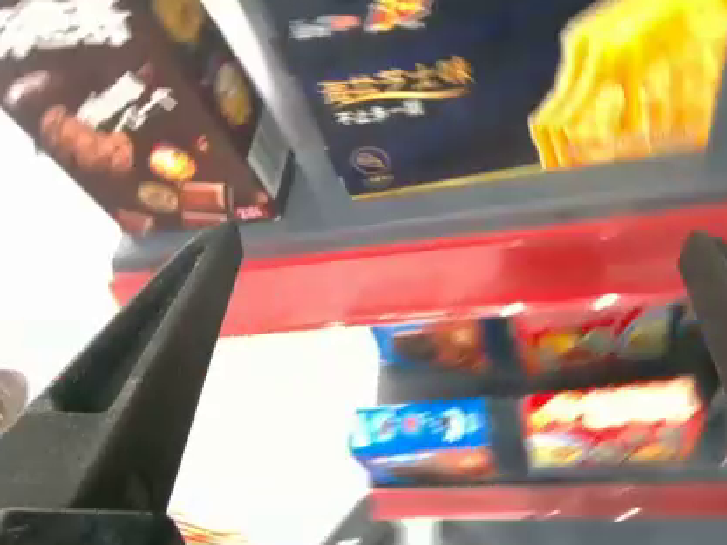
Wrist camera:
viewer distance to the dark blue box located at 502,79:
7.9 in
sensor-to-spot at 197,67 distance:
8.4 in
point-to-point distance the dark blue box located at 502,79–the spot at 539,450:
14.8 in
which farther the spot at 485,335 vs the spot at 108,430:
the spot at 485,335
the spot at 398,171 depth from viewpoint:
9.6 in
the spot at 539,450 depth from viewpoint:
19.0 in
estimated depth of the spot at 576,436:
18.1 in
